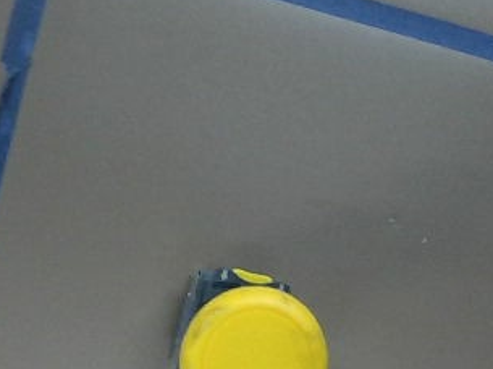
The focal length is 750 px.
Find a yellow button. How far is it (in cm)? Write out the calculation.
Position in the image: (254, 350)
Endpoints: (180, 361), (327, 361)
Span in pixels = 327 - 180 = 147 px
Actual span ≈ 3.8 cm
Depth = focal length * actual span / span in pixels = 750 * 3.8 / 147 = 19.4 cm
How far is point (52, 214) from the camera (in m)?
0.256
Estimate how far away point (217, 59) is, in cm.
26.9
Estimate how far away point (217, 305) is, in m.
0.191
